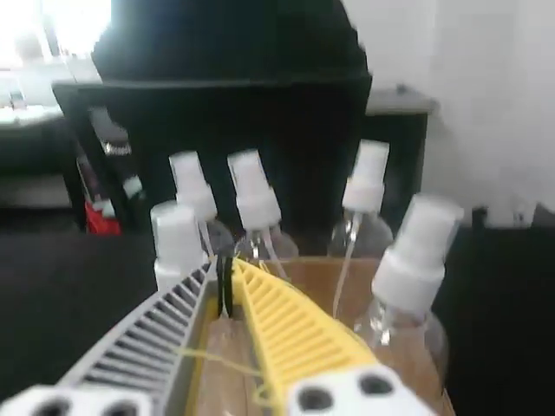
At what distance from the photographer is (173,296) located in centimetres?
10.7

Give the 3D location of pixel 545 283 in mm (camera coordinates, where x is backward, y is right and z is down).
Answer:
(-396, 270, 75)

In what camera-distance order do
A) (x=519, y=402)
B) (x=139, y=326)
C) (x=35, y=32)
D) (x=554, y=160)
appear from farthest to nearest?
(x=35, y=32), (x=554, y=160), (x=519, y=402), (x=139, y=326)

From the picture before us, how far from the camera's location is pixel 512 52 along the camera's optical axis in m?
1.237

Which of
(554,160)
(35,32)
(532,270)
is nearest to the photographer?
(532,270)

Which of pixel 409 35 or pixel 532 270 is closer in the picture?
pixel 532 270

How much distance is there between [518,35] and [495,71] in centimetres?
13.6

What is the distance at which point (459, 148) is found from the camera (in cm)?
153.3

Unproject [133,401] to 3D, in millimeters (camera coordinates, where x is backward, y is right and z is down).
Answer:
(-69, -25, 34)

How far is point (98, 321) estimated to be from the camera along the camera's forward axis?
40.6cm

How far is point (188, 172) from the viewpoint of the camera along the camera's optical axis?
0.281 meters

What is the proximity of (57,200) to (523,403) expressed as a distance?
2.576m

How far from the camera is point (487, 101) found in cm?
138.2

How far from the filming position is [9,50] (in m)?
2.005

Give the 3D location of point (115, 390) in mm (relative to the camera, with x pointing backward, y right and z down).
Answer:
(-76, -31, 35)

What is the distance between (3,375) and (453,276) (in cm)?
44.2

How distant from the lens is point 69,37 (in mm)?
1971

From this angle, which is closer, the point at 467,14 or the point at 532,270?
the point at 532,270

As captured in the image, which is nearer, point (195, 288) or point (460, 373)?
point (195, 288)

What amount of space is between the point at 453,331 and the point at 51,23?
2.308 metres

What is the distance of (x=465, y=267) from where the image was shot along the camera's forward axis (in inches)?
17.50

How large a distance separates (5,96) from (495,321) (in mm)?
2359

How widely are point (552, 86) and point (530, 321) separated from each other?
106.7 cm
